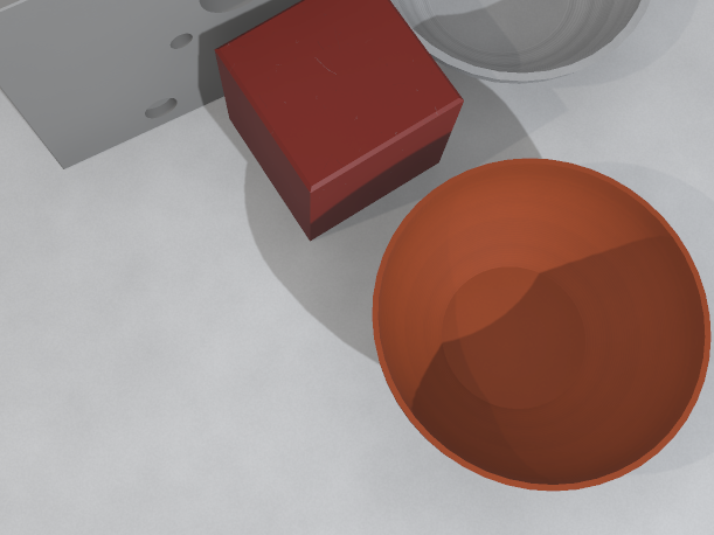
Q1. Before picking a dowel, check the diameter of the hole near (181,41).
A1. about 0.3 in

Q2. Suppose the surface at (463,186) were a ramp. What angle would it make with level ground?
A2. about 78 deg

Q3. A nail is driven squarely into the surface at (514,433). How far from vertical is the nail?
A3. about 43 deg

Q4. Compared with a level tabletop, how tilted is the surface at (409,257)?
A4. about 58 deg

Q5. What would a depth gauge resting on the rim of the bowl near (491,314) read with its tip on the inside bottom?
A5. about 1.4 in

